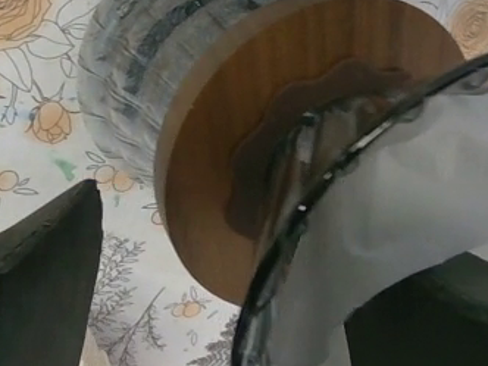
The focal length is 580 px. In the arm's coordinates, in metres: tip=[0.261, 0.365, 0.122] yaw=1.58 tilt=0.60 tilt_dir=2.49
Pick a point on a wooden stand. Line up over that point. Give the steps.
Wooden stand: at (291, 43)
Going straight down, the gripper lands at: (210, 194)
Gap right in the image ~ 0.022 m
Gap up in the image ~ 0.038 m
Image right, in the arm's axes = (cos(yaw), sin(yaw)) = (cos(1.58), sin(1.58)) = (-0.009, 1.000)
Image up, in the arm's axes = (-sin(yaw), cos(yaw)) = (-1.000, -0.009)
Move = gap right * image right + gap up * image up = 0.022 * (-0.009, 1.000) + 0.038 * (-1.000, -0.009) = (-0.038, 0.022) m
New position = tip + move = (0.261, 0.365) + (-0.038, 0.022) = (0.223, 0.387) m
Length of the move = sqrt((-0.038)**2 + 0.022**2) = 0.044 m
Lined up to begin with (within 0.02 m)? 0.044 >= 0.02, so no
